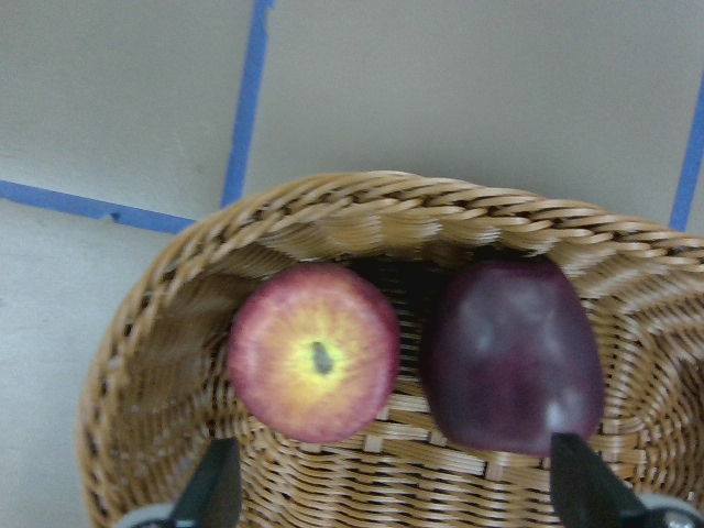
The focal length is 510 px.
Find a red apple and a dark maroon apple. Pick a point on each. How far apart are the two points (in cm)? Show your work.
Red apple: at (316, 334), depth ≈ 19.7 cm
Dark maroon apple: at (512, 369), depth ≈ 19.3 cm
Gap across the image ≈ 7.5 cm
Depth gap = 19.7 - 19.3 = 0.4 cm
Total distance = sqrt(gap across the image^2 + depth gap^2) = sqrt(7.5^2 + 0.4^2) = 7.5 cm
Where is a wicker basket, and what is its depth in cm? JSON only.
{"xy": [157, 398], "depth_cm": 22.8}
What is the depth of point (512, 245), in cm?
21.7
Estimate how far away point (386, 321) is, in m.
0.20
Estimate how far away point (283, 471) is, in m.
0.27
